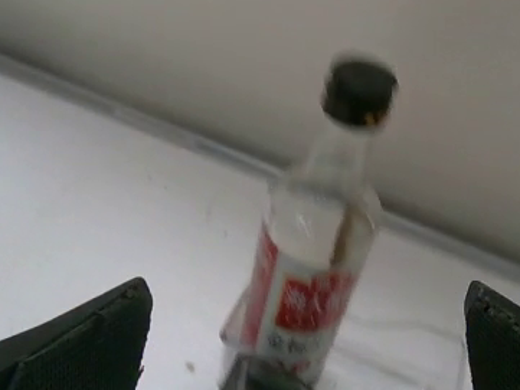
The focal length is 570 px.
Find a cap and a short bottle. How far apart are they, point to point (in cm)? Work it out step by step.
Cap: pixel (362, 85), depth ≈ 24.7 cm
Short bottle: pixel (323, 215), depth ≈ 28.9 cm
Offset across the image ≈ 5.8 cm
Depth offset = 28.9 - 24.7 = 4.2 cm
Straight-line distance = √(offset across the image² + depth offset²) = √(5.8² + 4.2²) = 7.2 cm
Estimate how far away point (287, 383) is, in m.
0.367
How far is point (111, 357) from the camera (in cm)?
12.4
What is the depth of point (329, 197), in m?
0.285
